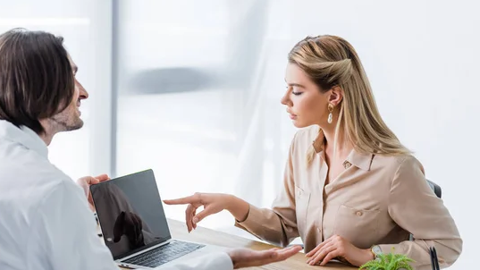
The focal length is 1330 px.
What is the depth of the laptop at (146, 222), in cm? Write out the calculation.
Opposite edges: (125, 175), (161, 265)
Actual span ≈ 26.9 cm
Span in the image = √((161 − 125)² + (265 − 175)²) = 97 px
Depth = focal length × actual span ÷ span in the image = 1330 × 26.9 ÷ 97 = 368.8 cm
